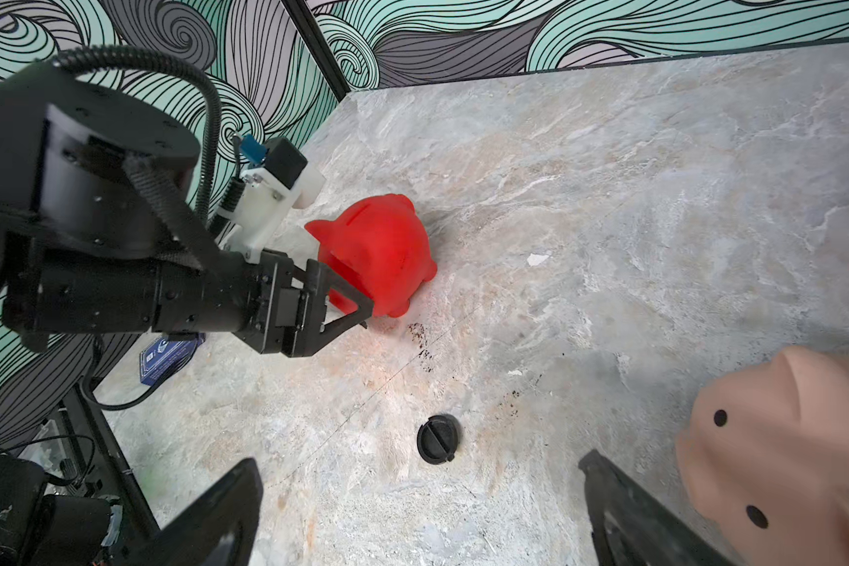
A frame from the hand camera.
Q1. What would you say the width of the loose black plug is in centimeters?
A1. 3.8 centimetres.

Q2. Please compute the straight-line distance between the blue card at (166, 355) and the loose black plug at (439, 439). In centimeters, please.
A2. 40.8 centimetres.

